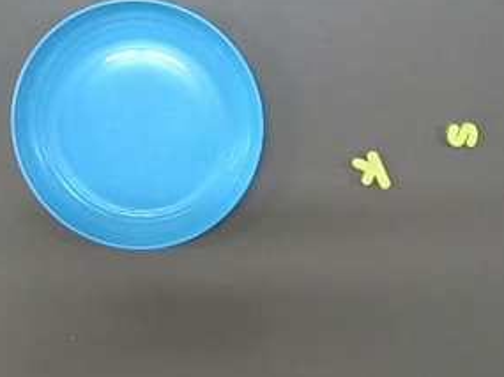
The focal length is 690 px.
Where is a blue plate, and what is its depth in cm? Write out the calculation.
Pixel: (135, 124)
Endpoints: (11, 124), (264, 124)
Size in pixels = 264 - 11 = 253 px
True size: about 19.8 cm
Depth = focal length * true size / size in pixels = 690 * 19.8 / 253 = 54.0 cm
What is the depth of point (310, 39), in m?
0.55
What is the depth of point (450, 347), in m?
0.59
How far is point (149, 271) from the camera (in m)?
0.58
